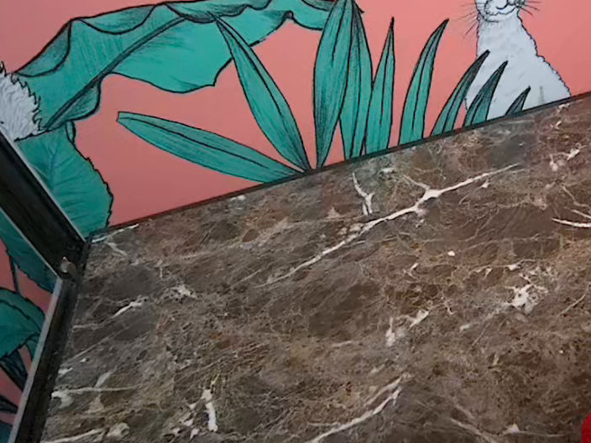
### From the camera, how far is the point at <416, 65>?
0.635 metres

### Estimate the true distance between the point at <149, 414> and the point at <579, 45>.
0.575 metres

### The point at <416, 65> is how far from the point at <545, 82>?
0.171 metres

### I want to know how far the point at <149, 414> is from the camera.
0.510 metres

### What distance separates the point at <167, 89> from the point at <346, 58>?
0.182 metres

### Which is farther from the spot the photo was taken from, the point at <375, 370> or the point at <545, 82>?
the point at <545, 82>

### I'd like the distance from the camera to the point at <346, 58>.
0.628 metres

